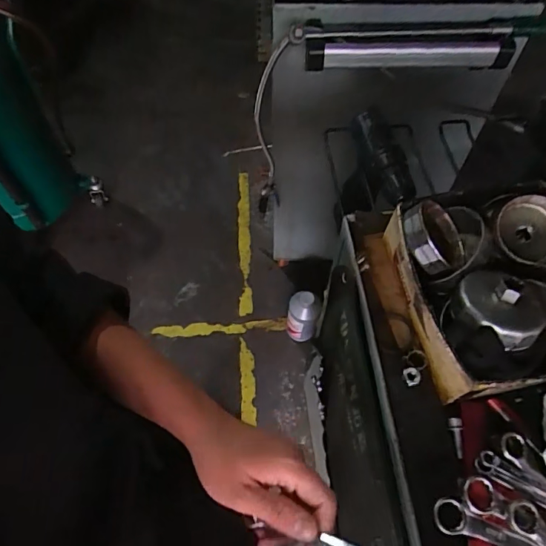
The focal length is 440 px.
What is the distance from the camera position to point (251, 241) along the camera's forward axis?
1744 millimetres

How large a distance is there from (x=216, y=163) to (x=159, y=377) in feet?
5.24

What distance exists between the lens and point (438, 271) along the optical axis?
44.1 cm

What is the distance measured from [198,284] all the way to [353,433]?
1186mm

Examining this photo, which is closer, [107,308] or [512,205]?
[107,308]

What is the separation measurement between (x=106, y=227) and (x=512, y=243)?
150.2cm

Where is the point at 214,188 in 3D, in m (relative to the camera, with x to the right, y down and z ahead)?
(-0.241, -0.347, 1.816)

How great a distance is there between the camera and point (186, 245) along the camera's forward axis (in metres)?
1.72

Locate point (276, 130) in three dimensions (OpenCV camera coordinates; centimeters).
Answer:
(0.8, -32.5, 101.2)

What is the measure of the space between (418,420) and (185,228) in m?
1.43

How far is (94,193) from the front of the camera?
1670 millimetres

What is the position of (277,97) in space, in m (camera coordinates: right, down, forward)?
(0.008, -0.361, 0.913)

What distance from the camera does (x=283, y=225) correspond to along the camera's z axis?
4.217ft

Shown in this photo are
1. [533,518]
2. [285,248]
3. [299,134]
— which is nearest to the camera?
[533,518]

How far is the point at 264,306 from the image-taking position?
163.6cm

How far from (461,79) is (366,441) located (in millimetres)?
689

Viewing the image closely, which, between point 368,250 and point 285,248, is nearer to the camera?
point 368,250

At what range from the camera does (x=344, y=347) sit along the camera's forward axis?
1.718ft

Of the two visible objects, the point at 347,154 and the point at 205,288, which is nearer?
the point at 347,154

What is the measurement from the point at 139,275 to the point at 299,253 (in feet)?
2.03

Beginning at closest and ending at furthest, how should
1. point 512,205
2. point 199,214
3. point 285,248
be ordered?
point 512,205 < point 285,248 < point 199,214

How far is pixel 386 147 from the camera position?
22.85 inches

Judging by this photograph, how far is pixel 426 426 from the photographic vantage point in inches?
17.10
